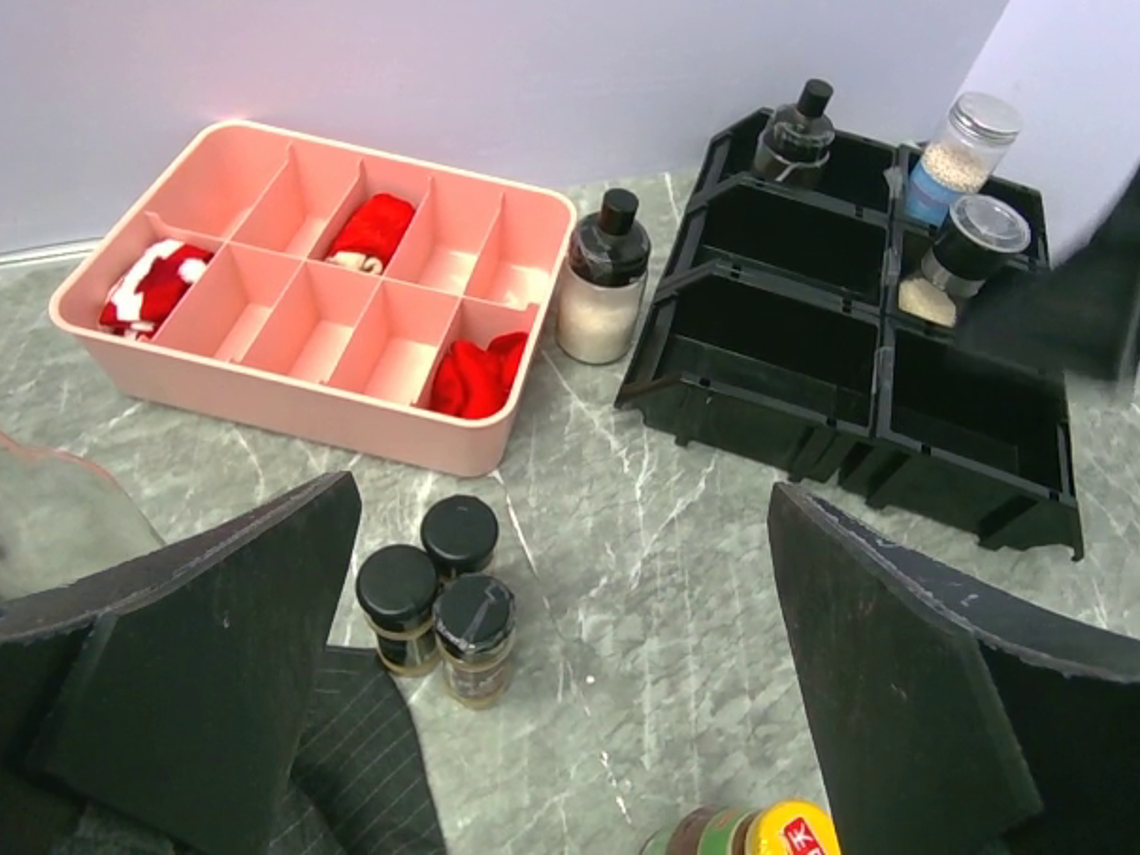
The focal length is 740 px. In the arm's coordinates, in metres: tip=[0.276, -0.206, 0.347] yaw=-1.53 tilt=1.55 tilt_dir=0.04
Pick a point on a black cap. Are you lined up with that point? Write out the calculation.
Black cap: at (462, 524)
Going straight down, the gripper lands at: (492, 804)
Error right in the image: about -0.031 m
Error up in the image: about 0.113 m
Image right, in the arm's axes = (cos(yaw), sin(yaw)) = (cos(-1.53), sin(-1.53)) = (0.041, -0.999)
Image up, in the arm's axes = (-sin(yaw), cos(yaw)) = (0.999, 0.041)
Move = error right * image right + error up * image up = -0.031 * (0.041, -0.999) + 0.113 * (0.999, 0.041) = (0.112, 0.036) m
Target = tip + move = (0.276, -0.206) + (0.112, 0.036) = (0.388, -0.170) m
Length of the move = sqrt(0.112^2 + 0.036^2) = 0.118 m
Lined up (within 0.02 m)? 0.118 >= 0.02, so no
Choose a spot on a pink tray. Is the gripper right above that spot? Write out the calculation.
Pink tray: at (285, 341)
Going straight down, the gripper lands at: (492, 804)
Error right in the image: about -0.180 m
Error up in the image: about 0.285 m
Image right, in the arm's axes = (cos(yaw), sin(yaw)) = (cos(-1.53), sin(-1.53)) = (0.041, -0.999)
Image up, in the arm's axes = (-sin(yaw), cos(yaw)) = (0.999, 0.041)
Move = error right * image right + error up * image up = -0.180 * (0.041, -0.999) + 0.285 * (0.999, 0.041) = (0.277, 0.192) m
Target = tip + move = (0.276, -0.206) + (0.277, 0.192) = (0.553, -0.014) m
Length of the move = sqrt(0.277^2 + 0.192^2) = 0.337 m
Lined up (within 0.02 m)? 0.337 >= 0.02, so no
